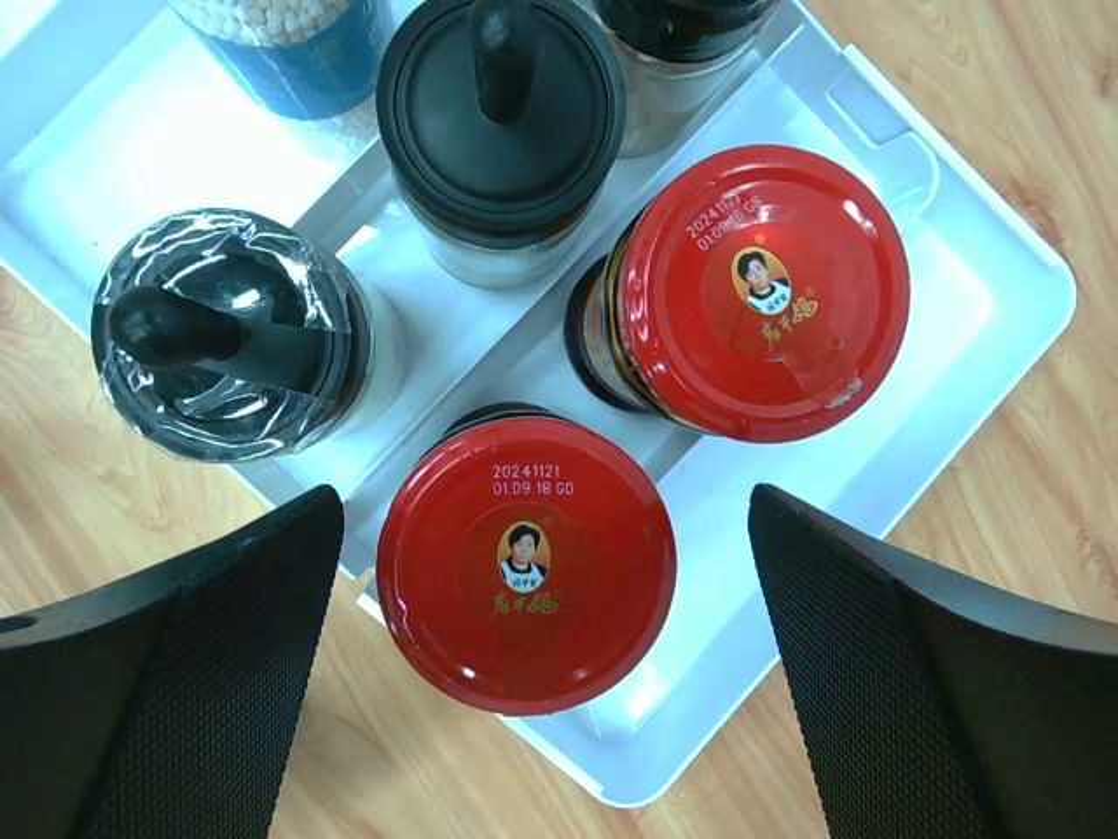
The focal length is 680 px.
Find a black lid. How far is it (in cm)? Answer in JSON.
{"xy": [502, 166], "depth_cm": 16.5}
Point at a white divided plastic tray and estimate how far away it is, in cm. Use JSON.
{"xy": [91, 173], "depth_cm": 25.8}
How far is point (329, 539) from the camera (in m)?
0.144
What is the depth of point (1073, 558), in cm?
31.0
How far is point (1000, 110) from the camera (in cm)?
29.5
